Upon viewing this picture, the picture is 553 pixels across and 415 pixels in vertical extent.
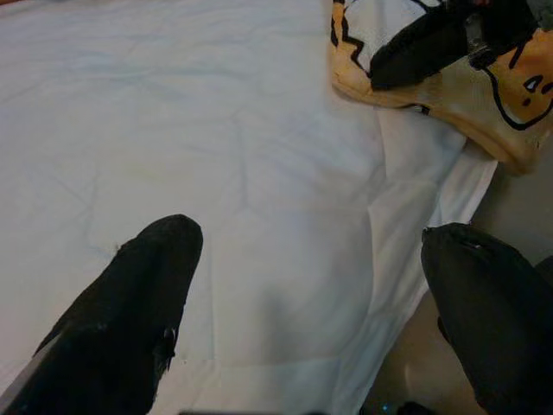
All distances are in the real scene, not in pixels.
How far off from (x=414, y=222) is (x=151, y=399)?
261mm

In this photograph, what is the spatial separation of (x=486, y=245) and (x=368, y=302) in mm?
194

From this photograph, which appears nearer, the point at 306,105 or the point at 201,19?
the point at 306,105

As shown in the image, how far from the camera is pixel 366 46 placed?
285 millimetres

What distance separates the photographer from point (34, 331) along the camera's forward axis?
0.756 feet

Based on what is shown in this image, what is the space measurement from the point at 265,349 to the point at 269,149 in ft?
0.485

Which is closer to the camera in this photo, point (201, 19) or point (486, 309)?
point (486, 309)

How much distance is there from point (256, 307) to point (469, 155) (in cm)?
26.3

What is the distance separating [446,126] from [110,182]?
28.7 cm

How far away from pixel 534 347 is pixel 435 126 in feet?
0.905

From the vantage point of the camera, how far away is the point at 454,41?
22.0cm

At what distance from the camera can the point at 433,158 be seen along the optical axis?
0.991ft

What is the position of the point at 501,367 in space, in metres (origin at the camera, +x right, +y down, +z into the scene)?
(0.042, 0.030, 0.068)

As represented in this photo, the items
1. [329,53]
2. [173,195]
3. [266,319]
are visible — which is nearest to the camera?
[266,319]

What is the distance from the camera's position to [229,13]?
0.375m

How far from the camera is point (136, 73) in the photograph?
348 mm

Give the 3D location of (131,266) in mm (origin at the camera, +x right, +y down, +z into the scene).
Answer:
(-30, 11, 71)

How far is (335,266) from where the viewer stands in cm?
25.3

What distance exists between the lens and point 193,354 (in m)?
0.218

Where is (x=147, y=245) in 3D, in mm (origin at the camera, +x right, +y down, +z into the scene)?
(-29, 8, 78)

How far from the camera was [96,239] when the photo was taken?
0.259 metres

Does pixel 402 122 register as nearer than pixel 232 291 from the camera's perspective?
No

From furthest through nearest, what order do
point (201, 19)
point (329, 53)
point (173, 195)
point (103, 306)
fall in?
point (201, 19) > point (329, 53) > point (173, 195) > point (103, 306)
